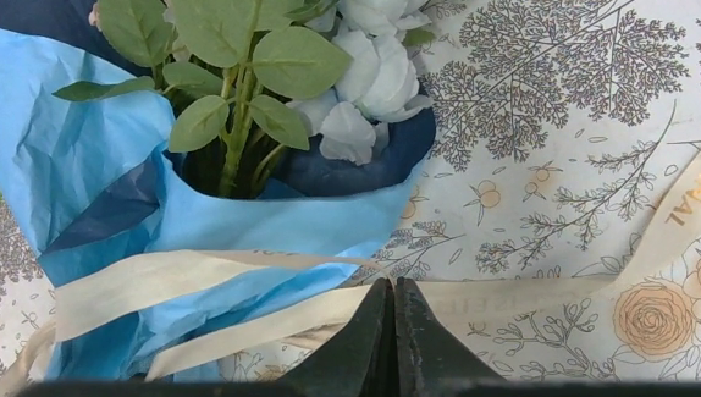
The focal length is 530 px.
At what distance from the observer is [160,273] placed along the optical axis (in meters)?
0.23

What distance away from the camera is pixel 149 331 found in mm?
261

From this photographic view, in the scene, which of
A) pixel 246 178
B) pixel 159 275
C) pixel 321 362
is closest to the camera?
pixel 321 362

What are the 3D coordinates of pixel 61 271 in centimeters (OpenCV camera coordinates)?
(-13.2, 3.4, 25.3)

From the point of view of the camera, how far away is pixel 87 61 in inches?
10.54

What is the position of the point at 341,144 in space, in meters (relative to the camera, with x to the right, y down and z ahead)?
(-0.004, -0.025, 0.254)

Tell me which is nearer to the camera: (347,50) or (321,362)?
(321,362)

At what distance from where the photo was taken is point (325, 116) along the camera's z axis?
9.85 inches

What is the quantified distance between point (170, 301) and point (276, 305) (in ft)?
0.19

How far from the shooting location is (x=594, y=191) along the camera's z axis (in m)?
0.26

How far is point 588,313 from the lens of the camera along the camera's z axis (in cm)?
26.3

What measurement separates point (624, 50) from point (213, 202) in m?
0.21

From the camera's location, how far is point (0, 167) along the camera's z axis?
254mm

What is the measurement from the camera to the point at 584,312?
264mm

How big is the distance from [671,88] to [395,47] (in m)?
0.14

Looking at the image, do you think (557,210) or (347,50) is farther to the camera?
(557,210)

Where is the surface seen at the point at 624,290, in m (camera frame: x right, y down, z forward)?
(0.141, 0.047, 0.258)

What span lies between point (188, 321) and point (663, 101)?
25.8cm

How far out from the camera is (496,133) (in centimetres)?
28.2

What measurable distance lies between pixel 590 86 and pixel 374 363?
0.23 metres

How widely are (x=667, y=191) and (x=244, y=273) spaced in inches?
8.23

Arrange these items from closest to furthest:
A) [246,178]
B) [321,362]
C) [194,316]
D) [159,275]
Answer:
[321,362] → [159,275] → [194,316] → [246,178]

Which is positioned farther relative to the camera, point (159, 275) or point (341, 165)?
point (341, 165)
